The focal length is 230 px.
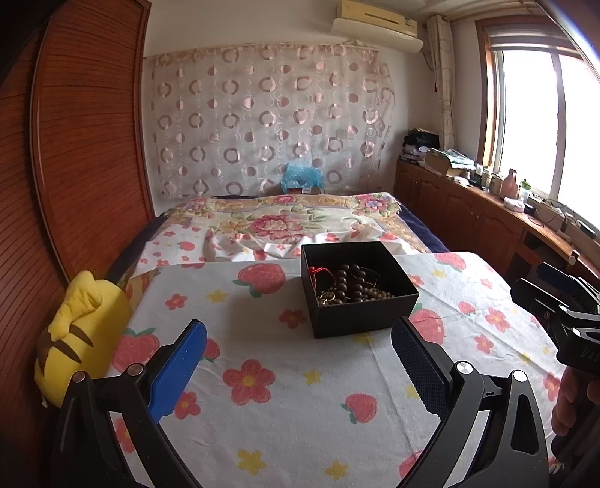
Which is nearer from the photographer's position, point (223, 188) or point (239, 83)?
point (239, 83)

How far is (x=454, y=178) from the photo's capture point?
1.40 metres

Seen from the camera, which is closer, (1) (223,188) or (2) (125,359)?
(2) (125,359)

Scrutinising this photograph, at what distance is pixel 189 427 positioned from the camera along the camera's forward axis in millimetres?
157

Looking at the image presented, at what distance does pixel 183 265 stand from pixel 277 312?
0.20 metres

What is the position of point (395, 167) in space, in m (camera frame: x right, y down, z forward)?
(0.994, -0.908, 2.117)

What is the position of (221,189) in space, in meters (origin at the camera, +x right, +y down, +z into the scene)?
(-0.739, -0.621, 2.020)

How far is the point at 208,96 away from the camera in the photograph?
60.77 inches

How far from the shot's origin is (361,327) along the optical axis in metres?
0.26

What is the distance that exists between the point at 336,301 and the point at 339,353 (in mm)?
64

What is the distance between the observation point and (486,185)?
51.96 inches

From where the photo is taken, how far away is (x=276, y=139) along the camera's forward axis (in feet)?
6.14

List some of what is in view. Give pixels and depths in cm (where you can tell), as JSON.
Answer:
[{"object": "yellow plush toy", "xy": [79, 330]}, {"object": "black open box", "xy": [358, 312], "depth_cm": 24.5}, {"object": "floral bedspread", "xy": [285, 225], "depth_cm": 117.2}, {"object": "strawberry-print cloth", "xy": [300, 394], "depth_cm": 20.2}, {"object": "gold ring", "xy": [327, 297]}, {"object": "wooden wardrobe", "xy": [86, 150]}]

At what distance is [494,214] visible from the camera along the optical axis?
1.03 m

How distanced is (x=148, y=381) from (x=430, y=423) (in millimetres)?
246

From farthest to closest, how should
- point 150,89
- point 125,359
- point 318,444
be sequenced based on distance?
point 150,89
point 125,359
point 318,444

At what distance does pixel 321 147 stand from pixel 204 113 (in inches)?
44.10

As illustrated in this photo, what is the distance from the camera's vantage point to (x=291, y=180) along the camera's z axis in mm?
2012
